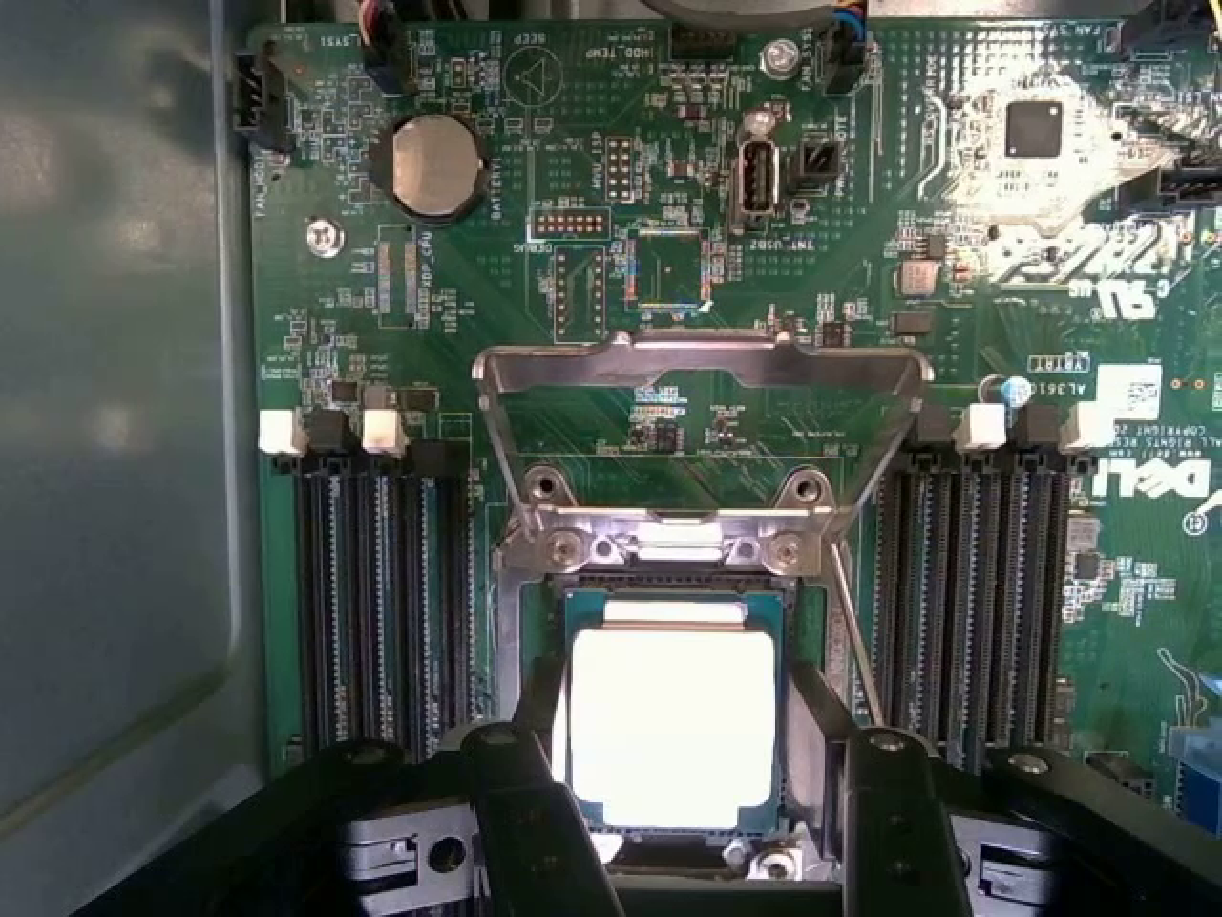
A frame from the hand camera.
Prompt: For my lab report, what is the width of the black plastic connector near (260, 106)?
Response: 1.0 cm

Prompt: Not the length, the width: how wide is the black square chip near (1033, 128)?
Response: 1.1 cm

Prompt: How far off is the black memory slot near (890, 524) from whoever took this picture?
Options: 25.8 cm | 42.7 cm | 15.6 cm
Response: 15.6 cm

